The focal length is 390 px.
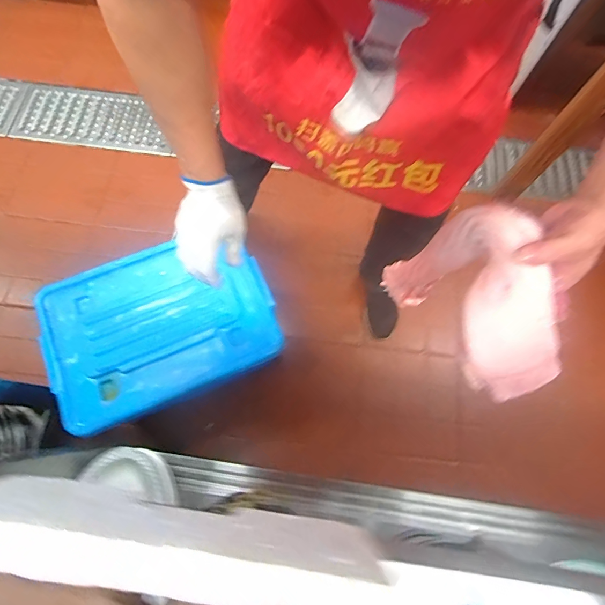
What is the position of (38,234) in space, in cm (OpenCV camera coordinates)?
(-84.7, -21.7, 124.0)

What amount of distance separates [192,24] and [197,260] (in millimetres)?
274

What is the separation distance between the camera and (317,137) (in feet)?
1.989

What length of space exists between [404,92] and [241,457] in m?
0.899

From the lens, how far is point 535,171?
1.075 metres

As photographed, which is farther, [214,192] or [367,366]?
[367,366]

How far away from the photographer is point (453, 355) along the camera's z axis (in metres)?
1.120

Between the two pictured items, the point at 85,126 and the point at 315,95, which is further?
the point at 85,126

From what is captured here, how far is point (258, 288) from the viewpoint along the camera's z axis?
89.6 cm

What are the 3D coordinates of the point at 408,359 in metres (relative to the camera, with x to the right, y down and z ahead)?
(0.332, 0.179, 1.211)

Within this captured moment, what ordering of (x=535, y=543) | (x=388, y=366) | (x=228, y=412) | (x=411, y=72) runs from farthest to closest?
(x=388, y=366) > (x=228, y=412) > (x=535, y=543) > (x=411, y=72)

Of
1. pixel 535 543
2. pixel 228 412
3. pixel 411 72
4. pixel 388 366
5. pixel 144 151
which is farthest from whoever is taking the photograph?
pixel 144 151

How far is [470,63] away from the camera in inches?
19.02

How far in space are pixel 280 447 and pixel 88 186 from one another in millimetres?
1055

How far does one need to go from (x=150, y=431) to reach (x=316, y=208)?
84.6 centimetres

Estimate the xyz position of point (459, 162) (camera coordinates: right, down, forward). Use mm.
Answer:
(254, -226, 624)

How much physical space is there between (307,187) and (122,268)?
677 millimetres

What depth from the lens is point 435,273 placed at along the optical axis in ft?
2.040

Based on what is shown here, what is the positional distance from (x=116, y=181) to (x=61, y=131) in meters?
0.292

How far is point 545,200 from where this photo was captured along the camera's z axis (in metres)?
1.375

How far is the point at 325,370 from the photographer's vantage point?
1170 mm

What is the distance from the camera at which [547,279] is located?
0.389m

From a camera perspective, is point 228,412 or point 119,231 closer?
point 228,412
